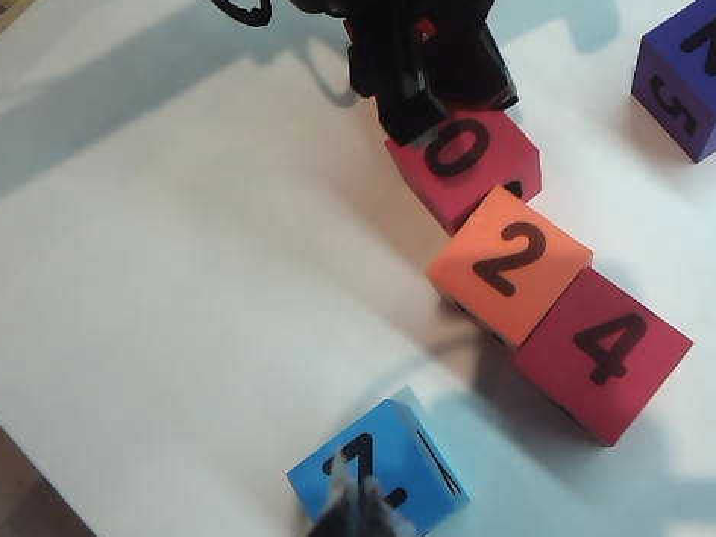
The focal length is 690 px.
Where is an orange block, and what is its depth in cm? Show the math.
Position in the image: (507, 267)
Edges: (470, 313), (545, 219)
Size in the image = √((545 − 470)² + (313 − 219)²) = 120 px
Actual size ≈ 5.0 cm
Depth = focal length × actual size / size in the image = 690 × 5.0 / 120 = 28.8 cm
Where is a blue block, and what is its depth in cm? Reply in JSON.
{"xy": [389, 442], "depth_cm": 27.4}
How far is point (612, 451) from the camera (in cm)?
30.5
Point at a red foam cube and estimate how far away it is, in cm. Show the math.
Position in the image: (601, 352)
Edges: (546, 314), (651, 396)
Size in the image = √((651 − 546)² + (396 − 314)²) = 133 px
Actual size ≈ 5.0 cm
Depth = focal length × actual size / size in the image = 690 × 5.0 / 133 = 25.9 cm
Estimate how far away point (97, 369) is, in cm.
36.0
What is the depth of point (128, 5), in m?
0.430
